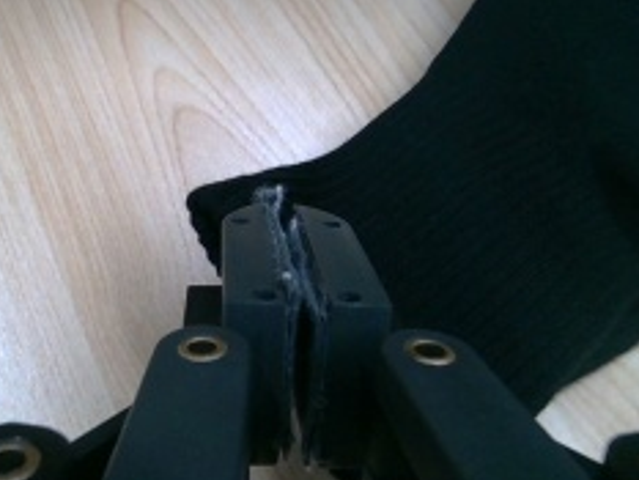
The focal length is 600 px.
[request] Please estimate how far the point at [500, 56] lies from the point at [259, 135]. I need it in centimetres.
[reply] around 8.4 cm
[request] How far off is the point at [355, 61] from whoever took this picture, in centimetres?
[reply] around 18.5 cm
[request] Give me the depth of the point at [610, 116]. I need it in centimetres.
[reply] around 18.7 cm
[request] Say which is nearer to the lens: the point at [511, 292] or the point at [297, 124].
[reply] the point at [511, 292]
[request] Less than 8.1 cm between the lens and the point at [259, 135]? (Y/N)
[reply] N
